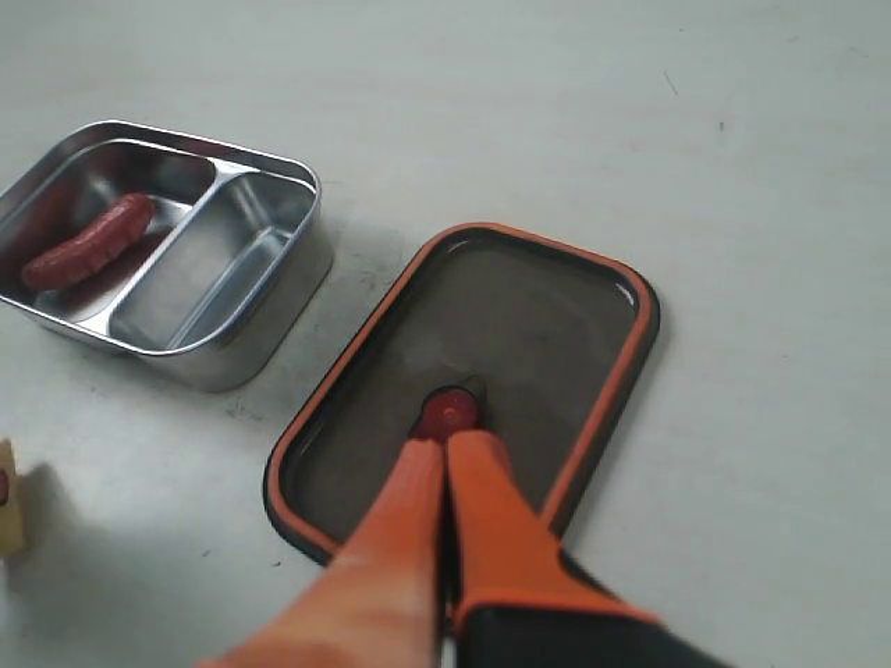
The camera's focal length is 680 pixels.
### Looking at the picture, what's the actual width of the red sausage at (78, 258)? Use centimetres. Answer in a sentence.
From the image, the width of the red sausage at (78, 258) is estimated at 2.7 centimetres.

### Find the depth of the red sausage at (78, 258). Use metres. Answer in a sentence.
Along the camera's viewing axis, the red sausage at (78, 258) is 0.474 metres out.

